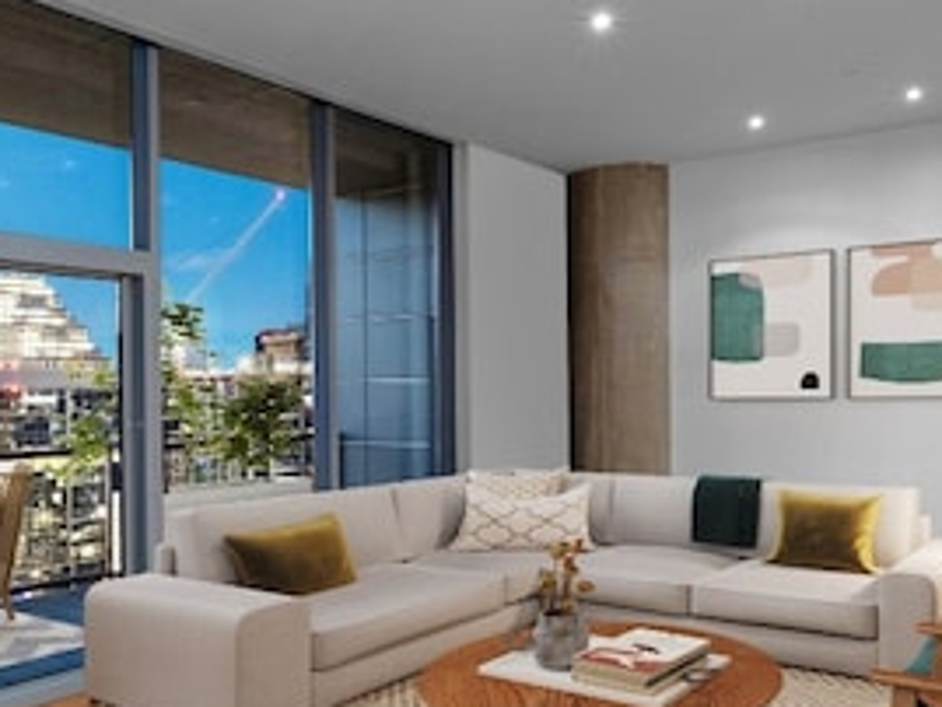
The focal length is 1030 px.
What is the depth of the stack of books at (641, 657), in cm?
289.3
